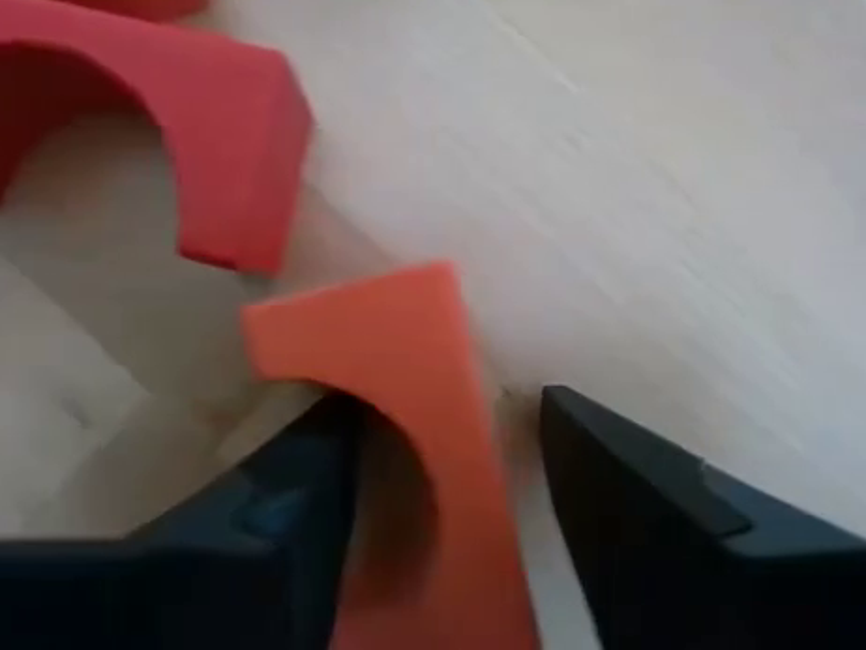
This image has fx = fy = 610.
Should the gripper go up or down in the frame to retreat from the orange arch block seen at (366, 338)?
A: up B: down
B
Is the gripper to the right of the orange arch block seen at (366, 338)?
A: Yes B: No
A
